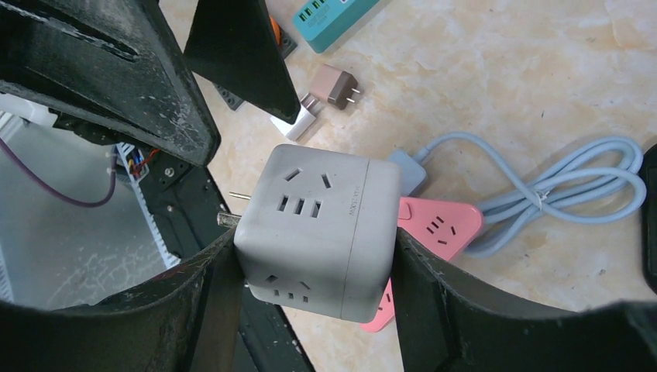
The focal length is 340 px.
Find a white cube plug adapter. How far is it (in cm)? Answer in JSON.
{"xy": [315, 232], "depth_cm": 11.6}
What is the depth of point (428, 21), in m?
0.389
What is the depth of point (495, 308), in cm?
6.8
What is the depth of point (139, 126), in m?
0.104
